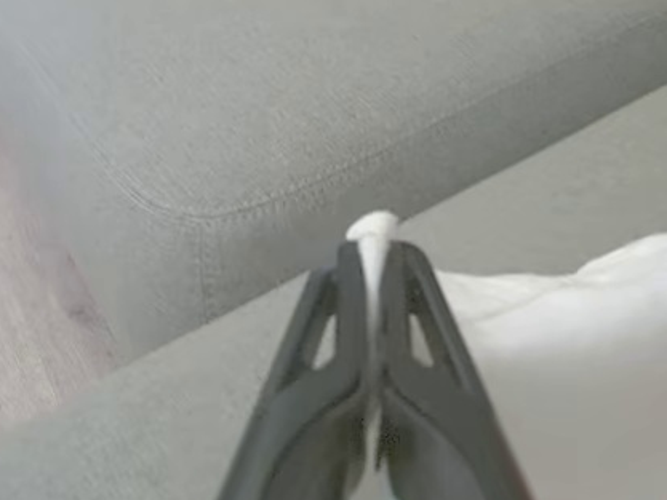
Looking at this photo, what's the depth of the surface at x=600, y=7?
(A) 0.811 m (B) 0.569 m
Answer: (B) 0.569 m
Looking at this photo, what's the depth of the surface at x=23, y=64?
(A) 0.340 m (B) 0.727 m
Answer: (B) 0.727 m
Looking at this photo, what's the depth of the surface at x=651, y=152?
(A) 0.368 m (B) 0.216 m (C) 0.629 m
Answer: (A) 0.368 m
Looking at this photo, what's the depth of the surface at x=643, y=420?
(A) 0.139 m (B) 0.261 m
Answer: (A) 0.139 m
Looking at this photo, what's the depth of the surface at x=442, y=440?
(A) 0.075 m (B) 0.353 m (C) 0.034 m (D) 0.162 m
Answer: (A) 0.075 m
Looking at this photo, what's the depth of the surface at x=477, y=468?
(A) 0.017 m (B) 0.071 m (C) 0.035 m (D) 0.009 m
Answer: (B) 0.071 m
